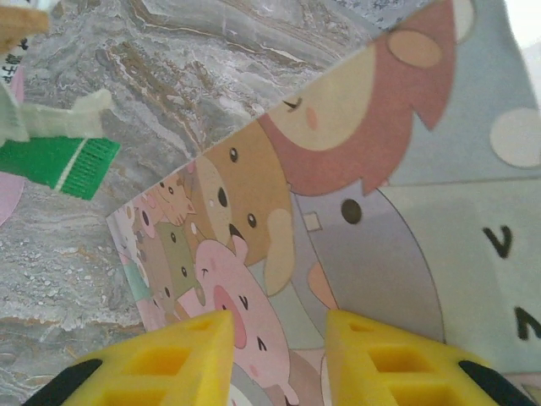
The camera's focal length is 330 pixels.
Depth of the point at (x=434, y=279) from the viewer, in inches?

It's roughly 2.5 inches from the lens.

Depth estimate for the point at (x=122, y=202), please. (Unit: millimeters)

264 millimeters, roughly.

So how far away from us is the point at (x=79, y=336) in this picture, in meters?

0.233 meters from the camera.

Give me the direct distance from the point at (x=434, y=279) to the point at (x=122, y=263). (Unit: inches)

They're about 9.4 inches apart.

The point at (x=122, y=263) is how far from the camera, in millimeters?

Its depth is about 250 millimeters.

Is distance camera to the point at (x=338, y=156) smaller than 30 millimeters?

no

